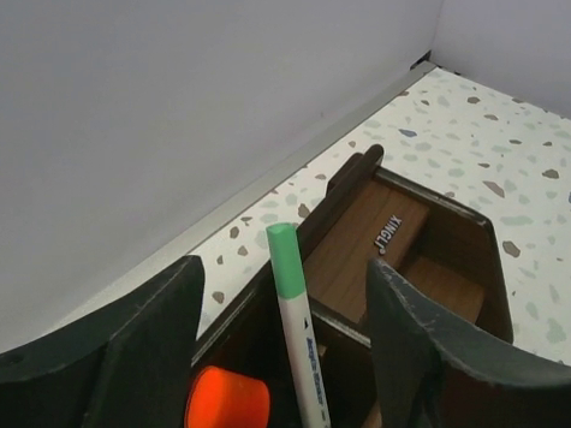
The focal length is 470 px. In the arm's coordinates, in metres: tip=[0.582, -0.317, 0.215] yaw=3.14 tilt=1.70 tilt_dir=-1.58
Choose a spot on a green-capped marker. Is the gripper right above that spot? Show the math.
Green-capped marker: at (281, 235)
Spot straight below the gripper: (286, 394)
Offset right in the image ≈ -0.002 m
Offset up in the image ≈ 0.037 m
Image right, in the arm's axes = (cos(yaw), sin(yaw)) = (cos(3.14), sin(3.14)) = (-1.000, 0.002)
Image up, in the arm's axes = (-sin(yaw), cos(yaw)) = (-0.002, -1.000)
Move = offset right × image right + offset up × image up = -0.002 × (-1.000, 0.002) + 0.037 × (-0.002, -1.000) = (0.002, -0.037) m
New position = tip + move = (0.582, -0.317) + (0.002, -0.037) = (0.584, -0.354) m
Distance to move = √(0.002² + (-0.037)²) = 0.037 m
Lined up (within 0.02 m)? 0.037 ≥ 0.02, so no
